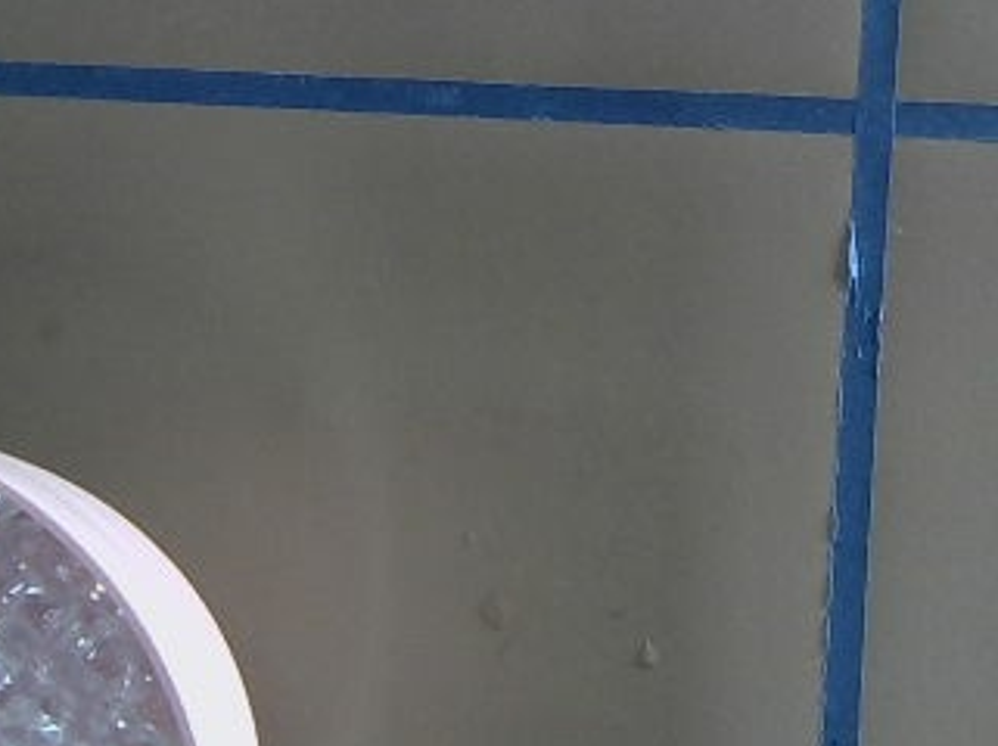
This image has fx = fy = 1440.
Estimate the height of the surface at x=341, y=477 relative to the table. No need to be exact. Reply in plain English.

It's 0 millimetres up.

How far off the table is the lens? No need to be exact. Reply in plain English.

The camera is at 396 millimetres.

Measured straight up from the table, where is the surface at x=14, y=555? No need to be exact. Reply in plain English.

It's 43 millimetres up.

